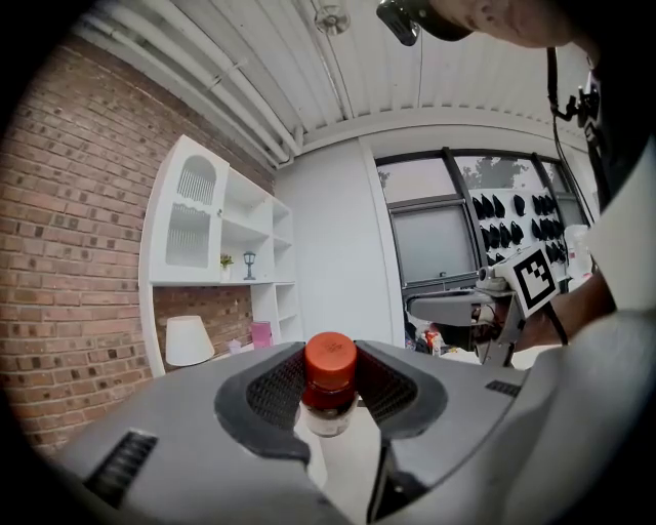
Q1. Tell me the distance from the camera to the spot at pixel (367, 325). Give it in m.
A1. 1.21m

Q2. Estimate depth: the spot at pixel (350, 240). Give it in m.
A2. 1.35m

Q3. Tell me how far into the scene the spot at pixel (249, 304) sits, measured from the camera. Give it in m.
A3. 1.14m

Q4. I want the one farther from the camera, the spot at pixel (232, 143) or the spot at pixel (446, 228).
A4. The spot at pixel (446, 228)

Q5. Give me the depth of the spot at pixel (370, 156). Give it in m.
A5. 1.39m

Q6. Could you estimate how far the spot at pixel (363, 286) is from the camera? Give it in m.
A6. 1.27m

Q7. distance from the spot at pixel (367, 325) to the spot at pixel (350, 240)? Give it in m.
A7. 0.75m

